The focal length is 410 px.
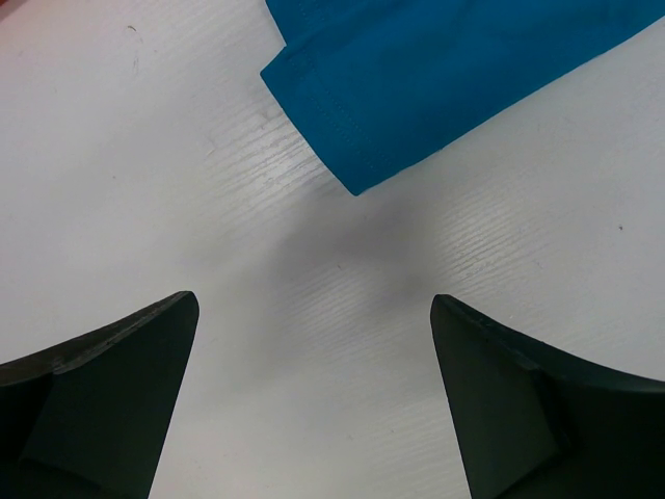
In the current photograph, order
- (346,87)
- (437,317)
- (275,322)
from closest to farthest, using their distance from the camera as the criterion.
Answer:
(437,317) < (346,87) < (275,322)

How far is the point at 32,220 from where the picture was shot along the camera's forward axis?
22.7 centimetres

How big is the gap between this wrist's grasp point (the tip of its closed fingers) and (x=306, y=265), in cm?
6.5

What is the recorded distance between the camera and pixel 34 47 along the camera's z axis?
20.3 cm

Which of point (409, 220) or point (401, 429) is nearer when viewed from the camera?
point (409, 220)

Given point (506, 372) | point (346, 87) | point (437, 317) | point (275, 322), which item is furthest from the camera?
point (275, 322)

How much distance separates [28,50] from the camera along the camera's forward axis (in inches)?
8.01

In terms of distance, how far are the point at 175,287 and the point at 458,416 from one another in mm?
166

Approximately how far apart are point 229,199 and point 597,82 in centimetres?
17.8

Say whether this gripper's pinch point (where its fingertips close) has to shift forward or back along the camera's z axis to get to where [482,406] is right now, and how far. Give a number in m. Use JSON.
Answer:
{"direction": "back", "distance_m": 0.048}

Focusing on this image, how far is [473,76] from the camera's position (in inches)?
6.67

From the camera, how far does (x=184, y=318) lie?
13.9 cm

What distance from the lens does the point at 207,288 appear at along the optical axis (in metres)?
0.22

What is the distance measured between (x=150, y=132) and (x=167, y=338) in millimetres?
127

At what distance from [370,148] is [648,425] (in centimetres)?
14.6

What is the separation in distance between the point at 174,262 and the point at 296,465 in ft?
0.47

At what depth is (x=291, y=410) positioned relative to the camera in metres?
0.24

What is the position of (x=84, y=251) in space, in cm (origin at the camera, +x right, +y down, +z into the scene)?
(-13.7, -0.3, 22.7)

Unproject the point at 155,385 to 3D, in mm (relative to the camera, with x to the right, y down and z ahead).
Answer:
(-50, 37, 116)

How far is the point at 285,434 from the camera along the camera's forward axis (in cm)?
24.1

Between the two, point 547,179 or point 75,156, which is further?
point 75,156

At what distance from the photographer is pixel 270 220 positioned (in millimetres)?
209

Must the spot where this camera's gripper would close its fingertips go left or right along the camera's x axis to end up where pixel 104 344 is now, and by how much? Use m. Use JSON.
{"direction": "left", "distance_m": 0.047}

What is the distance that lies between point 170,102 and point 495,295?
0.619ft

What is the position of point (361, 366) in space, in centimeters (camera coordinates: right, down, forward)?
(1.8, 6.1, 22.3)

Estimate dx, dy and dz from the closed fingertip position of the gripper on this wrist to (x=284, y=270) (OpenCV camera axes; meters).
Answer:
(-0.018, -0.009, 0.066)
